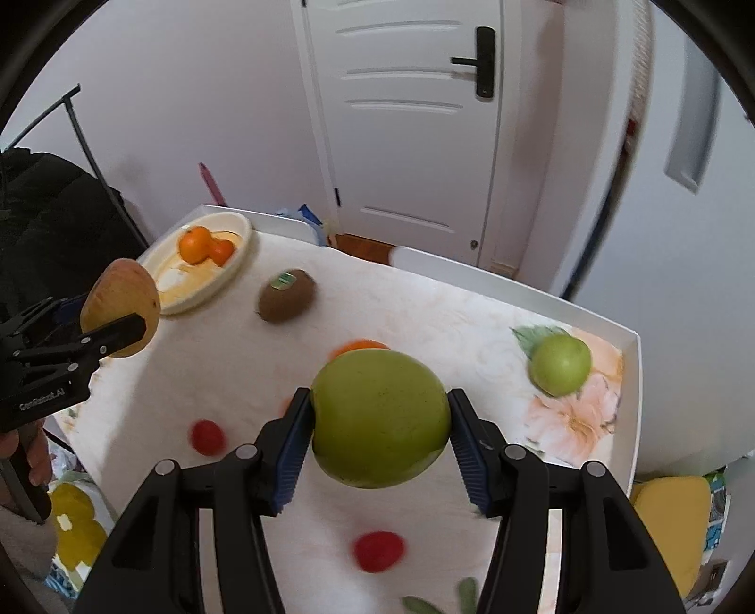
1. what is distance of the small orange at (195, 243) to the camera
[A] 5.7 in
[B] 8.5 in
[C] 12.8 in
[C]
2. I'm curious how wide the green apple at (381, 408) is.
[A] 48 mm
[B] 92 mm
[A]
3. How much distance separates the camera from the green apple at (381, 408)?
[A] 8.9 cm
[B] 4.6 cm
[A]
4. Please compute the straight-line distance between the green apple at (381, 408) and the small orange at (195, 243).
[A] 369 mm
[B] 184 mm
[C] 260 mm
[A]
